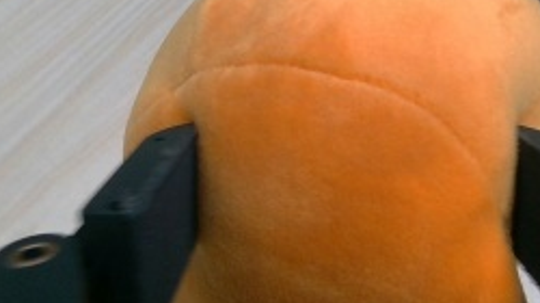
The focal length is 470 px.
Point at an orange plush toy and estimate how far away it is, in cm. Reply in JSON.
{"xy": [359, 63], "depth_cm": 7.4}
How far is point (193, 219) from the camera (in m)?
0.083
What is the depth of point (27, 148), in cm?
19.4
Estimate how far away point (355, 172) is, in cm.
7.4
